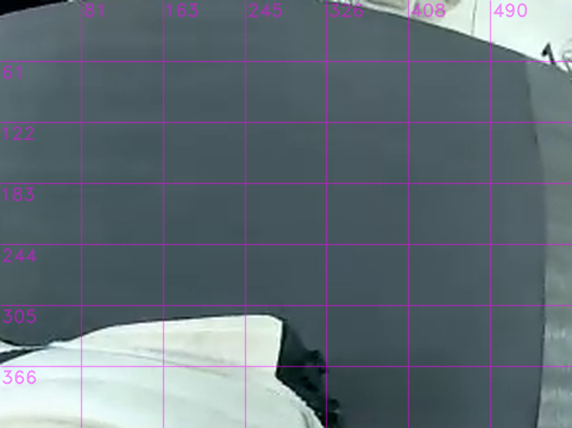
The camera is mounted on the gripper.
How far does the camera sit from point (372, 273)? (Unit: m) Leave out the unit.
0.443
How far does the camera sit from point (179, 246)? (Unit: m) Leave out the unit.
0.455
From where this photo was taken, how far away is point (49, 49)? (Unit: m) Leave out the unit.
0.594
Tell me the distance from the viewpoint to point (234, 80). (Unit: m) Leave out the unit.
0.548
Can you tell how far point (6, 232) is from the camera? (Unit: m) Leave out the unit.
0.464
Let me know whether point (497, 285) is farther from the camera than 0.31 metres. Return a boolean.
true
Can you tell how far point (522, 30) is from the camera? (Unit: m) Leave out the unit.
1.738
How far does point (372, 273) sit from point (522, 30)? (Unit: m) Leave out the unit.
1.998
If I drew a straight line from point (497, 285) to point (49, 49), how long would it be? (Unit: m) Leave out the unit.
0.785
